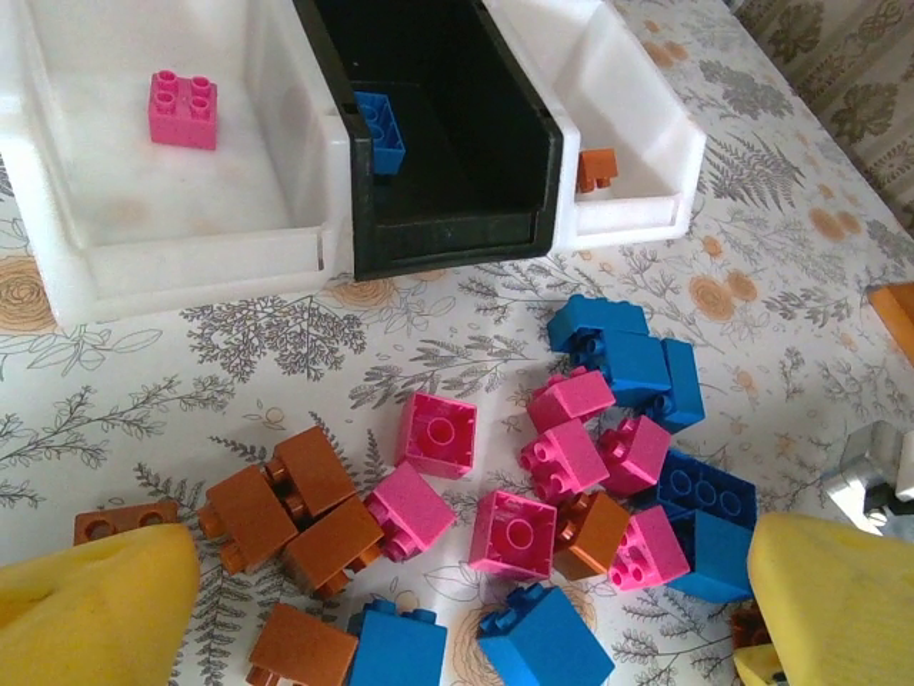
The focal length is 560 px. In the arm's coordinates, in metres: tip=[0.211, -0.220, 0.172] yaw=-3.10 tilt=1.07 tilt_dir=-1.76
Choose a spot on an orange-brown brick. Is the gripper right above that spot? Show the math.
Orange-brown brick: at (591, 520)
Going straight down, the gripper lands at: (335, 624)
Error right in the picture: about 0.109 m
Error up in the picture: about 0.045 m
Picture right, in the arm's axes = (cos(yaw), sin(yaw)) = (cos(-3.10), sin(-3.10)) = (-0.999, -0.042)
Picture up, in the arm's axes = (-sin(yaw), cos(yaw)) = (0.042, -0.999)
Move = error right * picture right + error up * picture up = 0.109 * (-0.999, -0.042) + 0.045 * (0.042, -0.999) = (-0.107, -0.050) m
Target = tip + move = (0.211, -0.220) + (-0.107, -0.050) = (0.104, -0.270) m
Distance to move = sqrt((-0.107)^2 + (-0.050)^2) = 0.118 m
Lined up (within 0.02 m)? 0.118 >= 0.02, so no
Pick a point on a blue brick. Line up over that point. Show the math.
Blue brick: at (402, 646)
Going straight down, the gripper lands at: (335, 624)
Error right in the picture: about 0.025 m
Error up in the picture: about -0.007 m
Picture right, in the arm's axes = (cos(yaw), sin(yaw)) = (cos(-3.10), sin(-3.10)) = (-0.999, -0.042)
Picture up, in the arm's axes = (-sin(yaw), cos(yaw)) = (0.042, -0.999)
Move = error right * picture right + error up * picture up = 0.025 * (-0.999, -0.042) + (-0.007) * (0.042, -0.999) = (-0.025, 0.006) m
Target = tip + move = (0.211, -0.220) + (-0.025, 0.006) = (0.186, -0.214) m
Distance to move = sqrt((-0.025)^2 + 0.006^2) = 0.026 m
Lined up before moving (within 0.02 m)? 0.026 >= 0.02, so no
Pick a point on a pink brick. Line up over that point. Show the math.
Pink brick: at (414, 515)
Going straight down, the gripper lands at: (335, 624)
Error right in the picture: about 0.027 m
Error up in the picture: about 0.040 m
Picture right, in the arm's axes = (cos(yaw), sin(yaw)) = (cos(-3.10), sin(-3.10)) = (-0.999, -0.042)
Picture up, in the arm's axes = (-sin(yaw), cos(yaw)) = (0.042, -0.999)
Move = error right * picture right + error up * picture up = 0.027 * (-0.999, -0.042) + 0.040 * (0.042, -0.999) = (-0.025, -0.041) m
Target = tip + move = (0.211, -0.220) + (-0.025, -0.041) = (0.186, -0.261) m
Distance to move = sqrt((-0.025)^2 + (-0.041)^2) = 0.048 m
Lined up before moving (within 0.02 m)? 0.048 >= 0.02, so no
